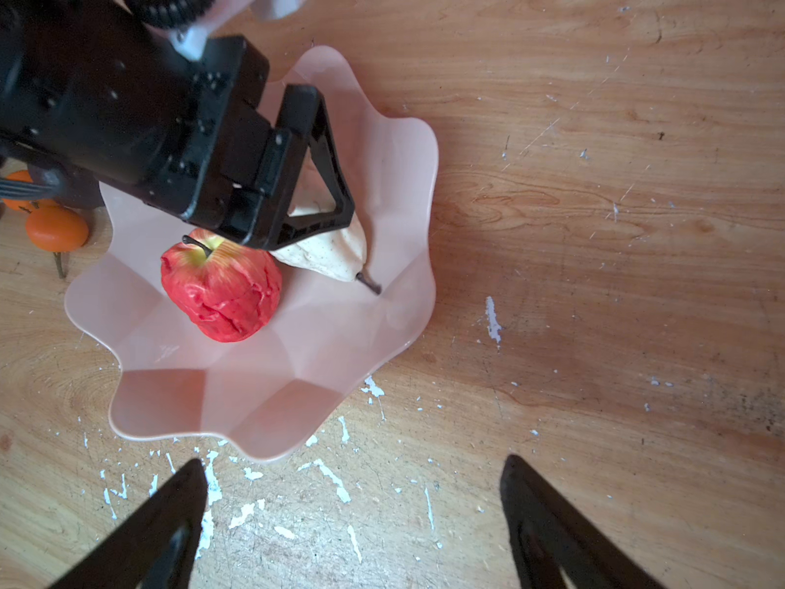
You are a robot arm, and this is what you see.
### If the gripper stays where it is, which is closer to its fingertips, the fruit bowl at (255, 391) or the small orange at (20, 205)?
The fruit bowl

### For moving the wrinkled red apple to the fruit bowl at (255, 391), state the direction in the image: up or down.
Down

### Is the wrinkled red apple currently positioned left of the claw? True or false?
True

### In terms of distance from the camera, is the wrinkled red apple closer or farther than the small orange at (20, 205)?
Closer

